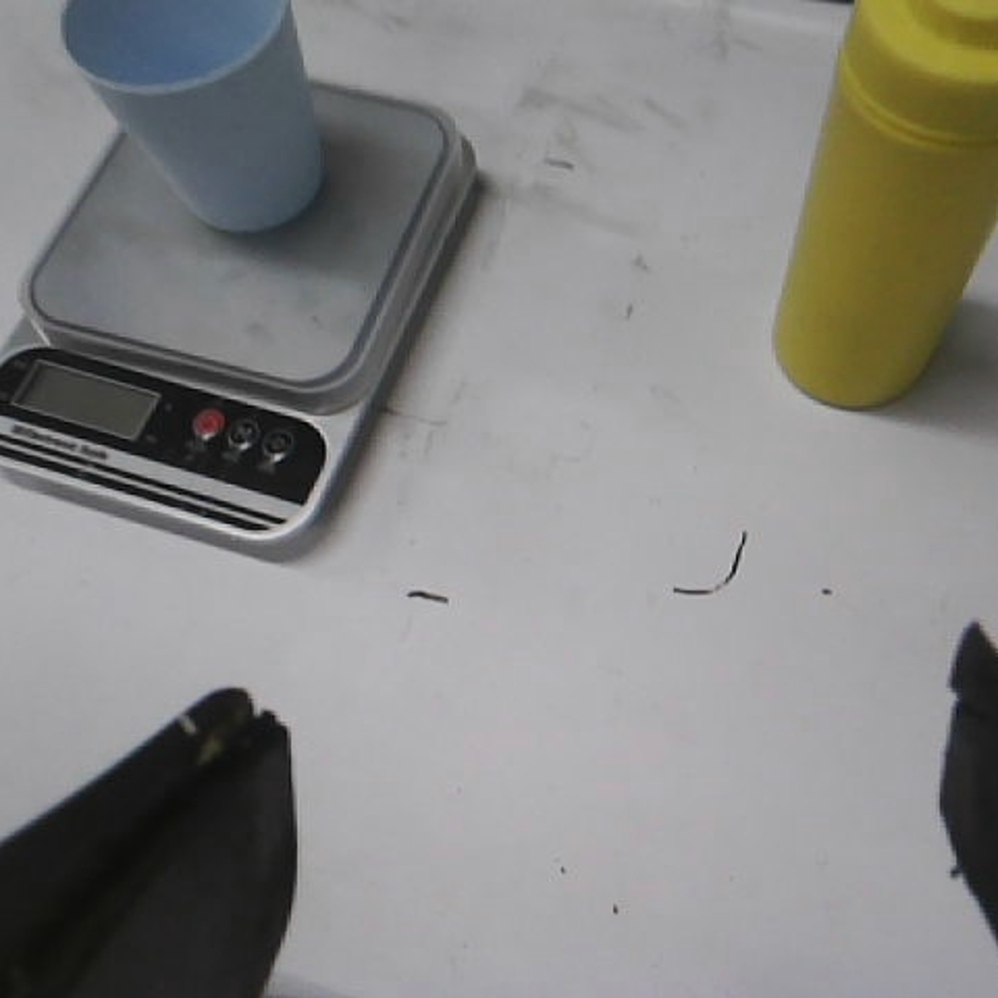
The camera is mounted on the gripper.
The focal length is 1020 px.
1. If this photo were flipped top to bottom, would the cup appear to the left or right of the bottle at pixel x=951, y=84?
left
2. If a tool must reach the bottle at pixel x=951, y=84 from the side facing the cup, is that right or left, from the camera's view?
left
